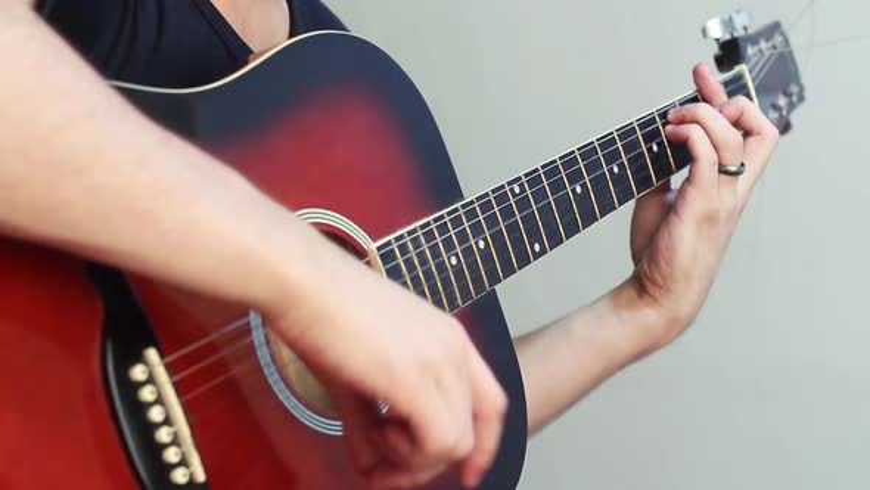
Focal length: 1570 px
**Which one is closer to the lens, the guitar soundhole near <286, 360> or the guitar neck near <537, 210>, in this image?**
guitar soundhole

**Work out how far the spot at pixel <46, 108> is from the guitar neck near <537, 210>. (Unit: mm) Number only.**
426

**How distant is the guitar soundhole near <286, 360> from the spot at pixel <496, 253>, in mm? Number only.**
194

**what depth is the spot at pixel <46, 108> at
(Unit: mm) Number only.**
777

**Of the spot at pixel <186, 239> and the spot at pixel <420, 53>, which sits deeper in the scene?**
spot at pixel <420, 53>

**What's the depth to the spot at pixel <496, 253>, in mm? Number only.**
1072

